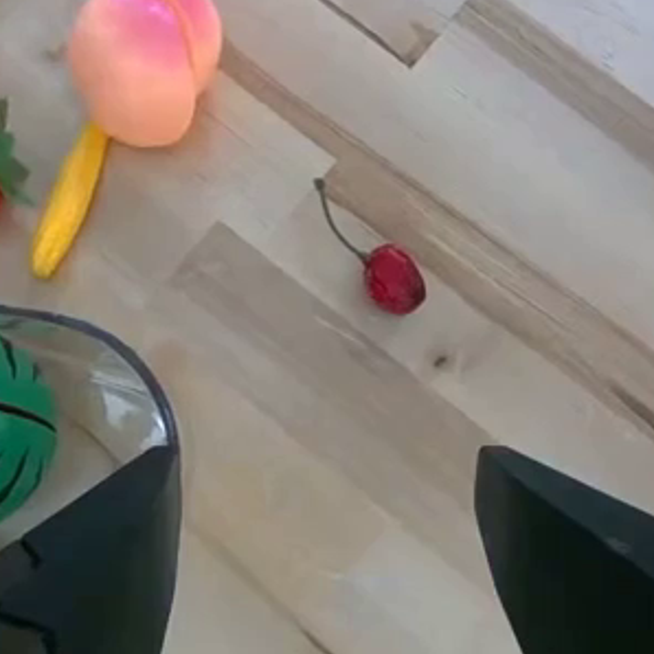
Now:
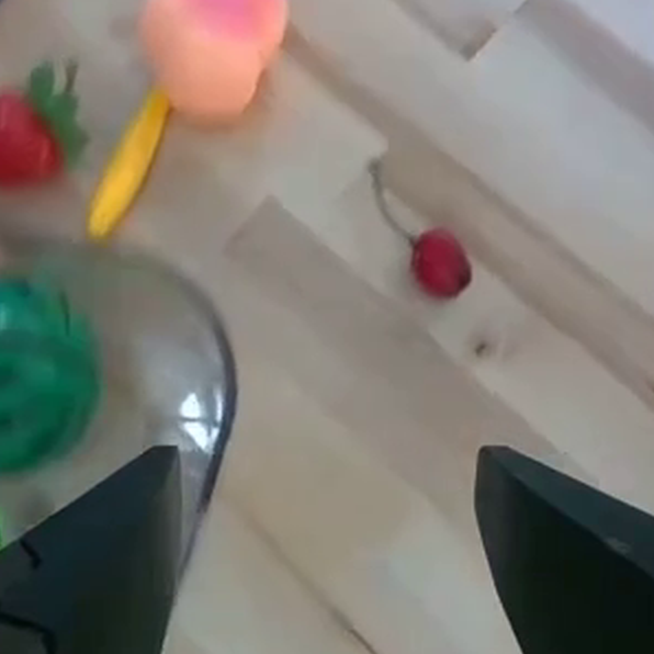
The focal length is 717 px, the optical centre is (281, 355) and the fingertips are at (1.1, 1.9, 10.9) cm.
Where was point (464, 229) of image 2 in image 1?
[416, 242]
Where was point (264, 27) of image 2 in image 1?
[197, 53]
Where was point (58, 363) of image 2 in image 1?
[9, 416]
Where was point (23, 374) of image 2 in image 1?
out of view
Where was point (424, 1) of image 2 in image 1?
[360, 9]
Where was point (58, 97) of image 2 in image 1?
out of view
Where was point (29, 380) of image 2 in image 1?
out of view
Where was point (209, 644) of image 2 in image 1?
out of view
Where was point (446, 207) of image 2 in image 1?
[397, 221]
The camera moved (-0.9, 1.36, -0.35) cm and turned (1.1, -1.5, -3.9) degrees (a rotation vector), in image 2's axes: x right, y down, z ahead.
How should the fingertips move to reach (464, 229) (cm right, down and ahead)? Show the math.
In image 1: (416, 242)
Lens distortion: small
Corrected for the turn = (416, 242) rotated by (-1.1, 1.5, 3.9) degrees = (442, 266)
Shift in y = 266 - 229 = 37 px
Pixels from centre = 266 - 355 = -89 px
Depth = (focal length * move down - pixels from centre * move ahead) / shift = (717 * 1.36 - (-89) * (-0.35)) / 37 = (975.12 - 31.15) / 37 = 943.97 / 37 = 25.5 cm
Right of the camera = (x - centre x) * depth / focal length = (464 - 281) * 25.5 / 717 = 6.5 cm
Down from the camera = (y - centre y) * depth / focal length = (229 - 355) * 25.5 / 717 = -4.5 cm
Offset = (right, down, depth) - fingertips = (6.5, -4.5, 25.5) - (1.1, 1.9, 10.9) = (5.4, -6.4, 14.6) cm
Between the fingers? no
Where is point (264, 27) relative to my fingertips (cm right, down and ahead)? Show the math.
In image 1: (197, 53)
Lens distortion: small
Corrected for the turn = (197, 53) rotated by (-1.1, 1.5, 3.9) degrees = (237, 65)
Shift in y = 65 - 27 = 38 px
Pixels from centre = 65 - 355 = -290 px
Depth = (focal length * move down - pixels from centre * move ahead) / shift = (717 * 1.36 - (-290) * (-0.35)) / 38 = (975.12 - 101.5) / 38 = 873.62 / 38 = 23.0 cm
Right of the camera = (x - centre x) * depth / focal length = (264 - 281) * 23.0 / 717 = -0.5 cm
Down from the camera = (y - centre y) * depth / focal length = (27 - 355) * 23.0 / 717 = -10.5 cm
Offset = (right, down, depth) - fingertips = (-0.5, -10.5, 23.0) - (1.1, 1.9, 10.9) = (-1.6, -12.4, 12.1) cm
Between the fingers? no
